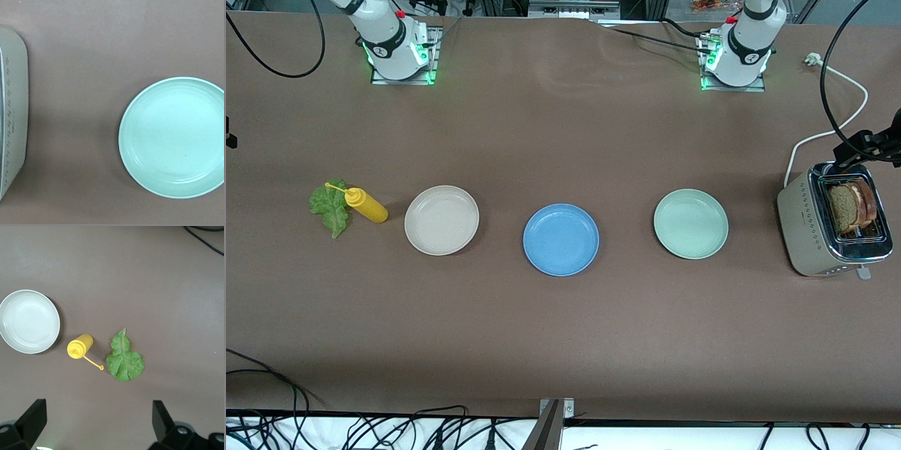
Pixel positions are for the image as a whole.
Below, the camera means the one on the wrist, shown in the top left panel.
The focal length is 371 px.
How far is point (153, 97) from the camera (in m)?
0.592
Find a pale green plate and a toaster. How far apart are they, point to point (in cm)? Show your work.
Pale green plate: at (182, 138), depth ~ 60.0 cm
Toaster: at (11, 115), depth ~ 48.2 cm
Offset across the image ~ 26.0 cm
Depth offset = 60.0 - 48.2 = 11.8 cm
Straight-line distance = sqrt(offset across the image**2 + depth offset**2) = sqrt(26.0**2 + 11.8**2) = 28.6 cm
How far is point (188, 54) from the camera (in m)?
0.587
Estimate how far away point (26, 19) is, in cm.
59.4
